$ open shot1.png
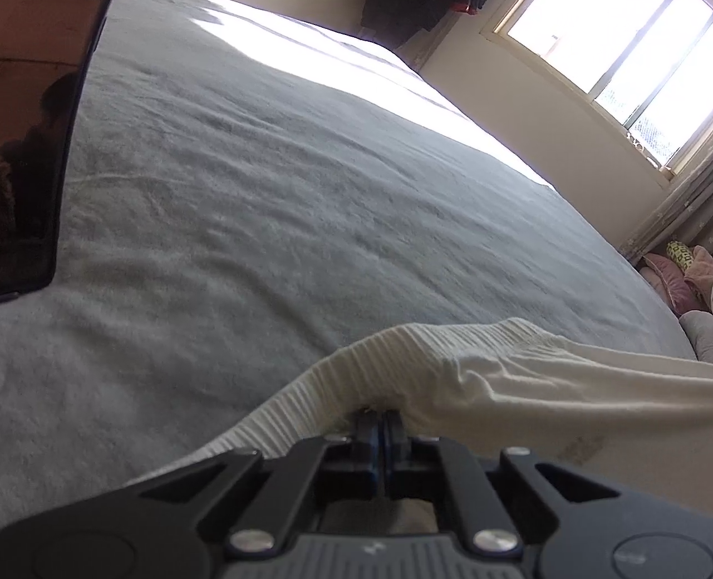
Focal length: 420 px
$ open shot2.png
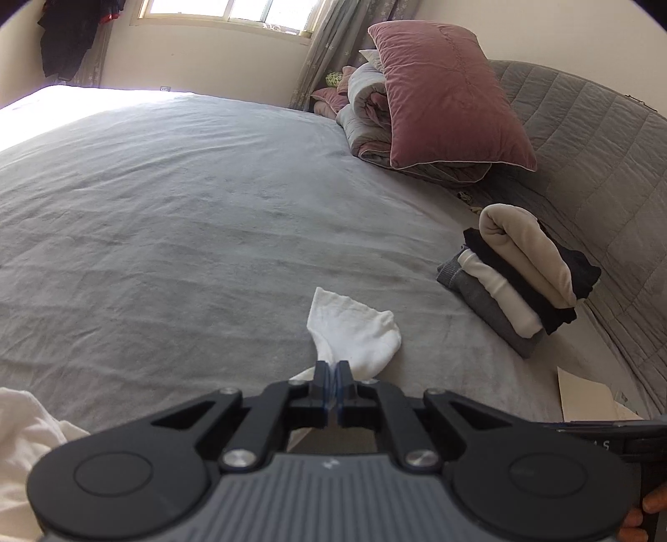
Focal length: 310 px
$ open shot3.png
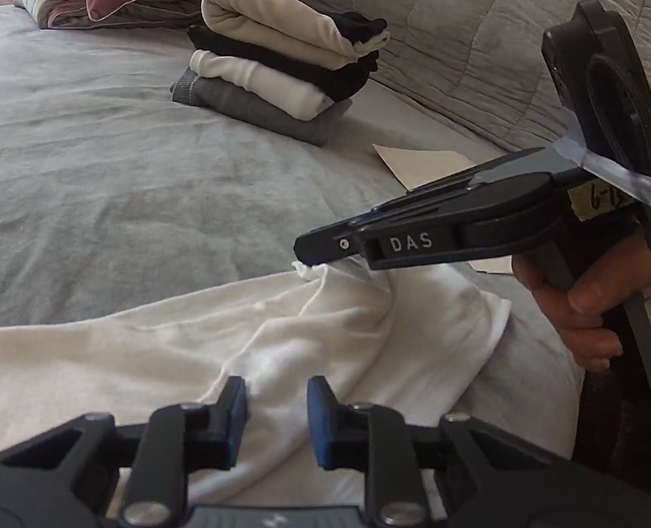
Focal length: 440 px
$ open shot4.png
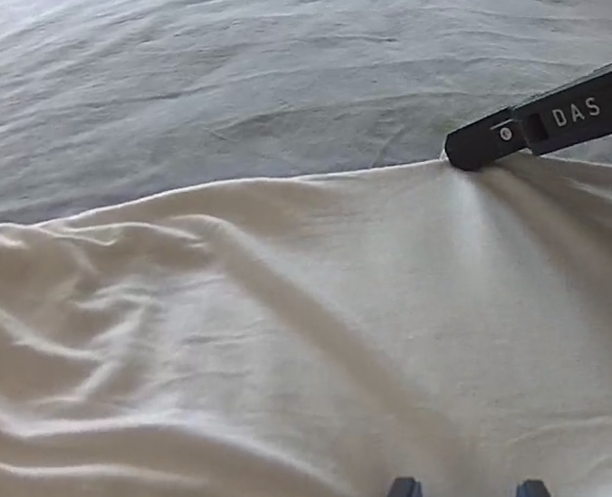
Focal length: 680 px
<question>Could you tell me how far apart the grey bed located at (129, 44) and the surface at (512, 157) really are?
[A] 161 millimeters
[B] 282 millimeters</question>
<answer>B</answer>
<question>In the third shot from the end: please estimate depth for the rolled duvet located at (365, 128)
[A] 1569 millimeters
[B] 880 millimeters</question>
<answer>B</answer>
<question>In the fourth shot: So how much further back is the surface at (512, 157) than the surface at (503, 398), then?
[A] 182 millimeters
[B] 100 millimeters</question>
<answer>B</answer>
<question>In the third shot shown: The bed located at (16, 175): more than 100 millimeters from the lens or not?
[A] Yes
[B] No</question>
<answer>A</answer>
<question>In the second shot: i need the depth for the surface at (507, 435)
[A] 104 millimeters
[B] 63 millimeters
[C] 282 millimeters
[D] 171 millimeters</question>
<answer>B</answer>
